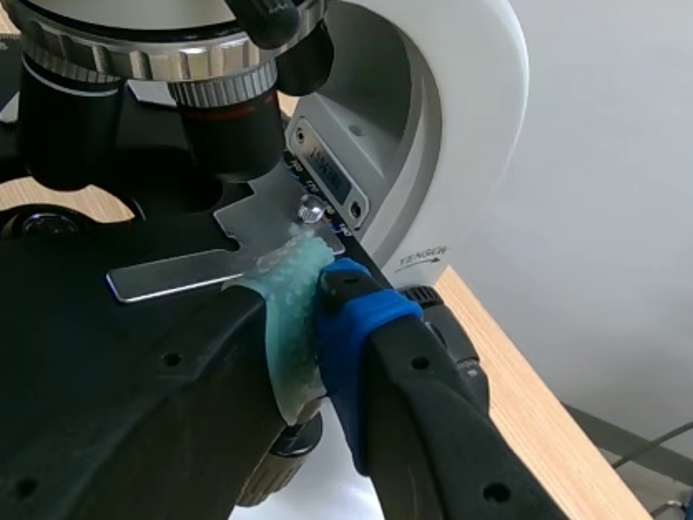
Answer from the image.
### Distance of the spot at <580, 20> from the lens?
35 in

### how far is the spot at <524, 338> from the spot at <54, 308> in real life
50 in

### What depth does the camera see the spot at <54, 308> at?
6 in

